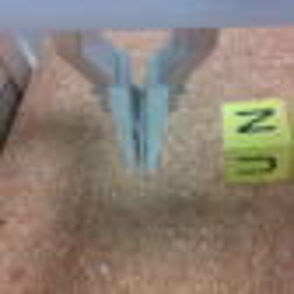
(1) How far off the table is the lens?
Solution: About 19.3 centimetres.
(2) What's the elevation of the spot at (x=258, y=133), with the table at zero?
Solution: About 3.4 centimetres.
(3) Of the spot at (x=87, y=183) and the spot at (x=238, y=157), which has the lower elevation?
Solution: The spot at (x=87, y=183).
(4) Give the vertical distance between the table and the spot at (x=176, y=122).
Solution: About 0.0 centimetres.
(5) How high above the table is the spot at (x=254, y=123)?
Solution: About 3.5 centimetres.
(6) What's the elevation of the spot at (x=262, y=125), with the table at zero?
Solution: About 3.4 centimetres.
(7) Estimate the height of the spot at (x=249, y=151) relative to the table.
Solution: About 3.1 centimetres.
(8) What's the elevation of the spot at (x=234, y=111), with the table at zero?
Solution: About 3.5 centimetres.
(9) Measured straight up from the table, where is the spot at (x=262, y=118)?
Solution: About 3.5 centimetres.
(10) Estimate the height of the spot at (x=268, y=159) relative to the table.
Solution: About 2.4 centimetres.
